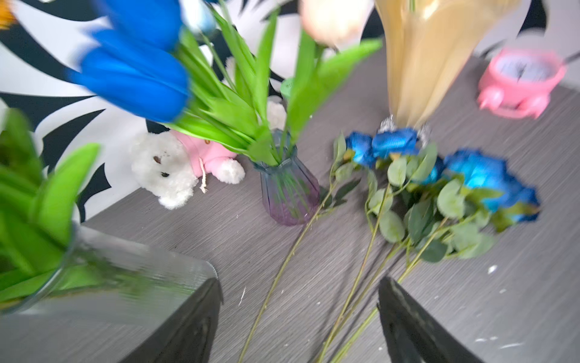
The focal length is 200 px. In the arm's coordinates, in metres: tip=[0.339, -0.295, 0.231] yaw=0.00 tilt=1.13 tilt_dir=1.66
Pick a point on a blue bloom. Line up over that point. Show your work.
Blue bloom: at (397, 141)
Spot straight below the gripper: (327, 321)
Gap right in the image: about 0.128 m
Gap up in the image: about 0.197 m
Image right, in the arm's axes = (cos(yaw), sin(yaw)) = (cos(0.00), sin(0.00)) = (1.000, 0.000)
Image up, in the arm's axes = (-sin(yaw), cos(yaw)) = (0.000, 1.000)
Move = gap right * image right + gap up * image up = 0.128 * (1.000, 0.000) + 0.197 * (0.000, 1.000) = (0.128, 0.197) m
Goal = tip + move = (0.339, -0.295) + (0.128, 0.197) = (0.467, -0.098) m
Length of the move = sqrt(0.128^2 + 0.197^2) = 0.235 m
Already lined up (within 0.02 m)? 0.235 >= 0.02, so no
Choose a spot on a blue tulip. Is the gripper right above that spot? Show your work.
Blue tulip: at (130, 72)
Spot straight below the gripper: (327, 321)
Gap right in the image: about -0.062 m
Gap up in the image: about 0.073 m
Image right, in the arm's axes = (cos(yaw), sin(yaw)) = (cos(0.00), sin(0.00)) = (1.000, 0.000)
Image up, in the arm's axes = (-sin(yaw), cos(yaw)) = (0.000, 1.000)
Move = gap right * image right + gap up * image up = -0.062 * (1.000, 0.000) + 0.073 * (0.000, 1.000) = (-0.062, 0.073) m
Goal = tip + move = (0.339, -0.295) + (-0.062, 0.073) = (0.277, -0.222) m
Length of the move = sqrt((-0.062)^2 + 0.073^2) = 0.096 m
Lined up (within 0.02 m)? 0.096 >= 0.02, so no
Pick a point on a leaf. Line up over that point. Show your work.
Leaf: at (397, 169)
Spot straight below the gripper: (327, 321)
Gap right in the image: about 0.122 m
Gap up in the image: about 0.164 m
Image right, in the arm's axes = (cos(yaw), sin(yaw)) = (cos(0.00), sin(0.00)) = (1.000, 0.000)
Image up, in the arm's axes = (-sin(yaw), cos(yaw)) = (0.000, 1.000)
Move = gap right * image right + gap up * image up = 0.122 * (1.000, 0.000) + 0.164 * (0.000, 1.000) = (0.122, 0.164) m
Goal = tip + move = (0.339, -0.295) + (0.122, 0.164) = (0.461, -0.131) m
Length of the move = sqrt(0.122^2 + 0.164^2) = 0.204 m
Already lined up (within 0.02 m)? 0.204 >= 0.02, so no
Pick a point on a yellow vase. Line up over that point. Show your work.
Yellow vase: at (433, 34)
Spot straight below the gripper: (327, 321)
Gap right in the image: about 0.145 m
Gap up in the image: about 0.214 m
Image right, in the arm's axes = (cos(yaw), sin(yaw)) = (cos(0.00), sin(0.00)) = (1.000, 0.000)
Image up, in the arm's axes = (-sin(yaw), cos(yaw)) = (0.000, 1.000)
Move = gap right * image right + gap up * image up = 0.145 * (1.000, 0.000) + 0.214 * (0.000, 1.000) = (0.145, 0.214) m
Goal = tip + move = (0.339, -0.295) + (0.145, 0.214) = (0.484, -0.081) m
Length of the move = sqrt(0.145^2 + 0.214^2) = 0.258 m
Already lined up (within 0.02 m)? 0.258 >= 0.02, so no
